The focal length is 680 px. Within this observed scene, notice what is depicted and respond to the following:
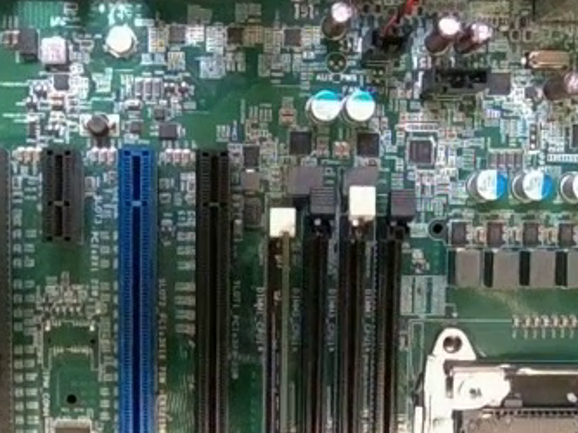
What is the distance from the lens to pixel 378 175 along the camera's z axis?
0.613 feet

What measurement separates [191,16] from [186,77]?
0.02 metres

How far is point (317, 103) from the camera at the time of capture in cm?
18.3

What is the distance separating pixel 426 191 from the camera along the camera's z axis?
19.4cm

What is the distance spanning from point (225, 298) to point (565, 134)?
106mm

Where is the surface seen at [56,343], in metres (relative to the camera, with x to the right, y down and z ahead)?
(-0.065, 0.036, 0.186)

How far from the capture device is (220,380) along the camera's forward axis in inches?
7.15

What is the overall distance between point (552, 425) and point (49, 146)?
15.9 centimetres

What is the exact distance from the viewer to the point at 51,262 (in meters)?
0.19

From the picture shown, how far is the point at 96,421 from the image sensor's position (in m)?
0.19

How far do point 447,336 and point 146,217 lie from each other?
91mm

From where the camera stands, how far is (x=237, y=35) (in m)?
0.19

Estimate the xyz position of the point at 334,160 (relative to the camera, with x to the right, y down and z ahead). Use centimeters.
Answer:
(1.3, -1.5, 19.2)

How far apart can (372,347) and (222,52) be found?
0.299 feet

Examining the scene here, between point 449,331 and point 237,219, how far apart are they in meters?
0.07

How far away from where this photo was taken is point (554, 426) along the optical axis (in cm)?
19.4

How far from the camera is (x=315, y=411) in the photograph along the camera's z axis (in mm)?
188

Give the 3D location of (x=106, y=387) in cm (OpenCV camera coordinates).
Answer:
(-5.2, 4.8, 18.7)
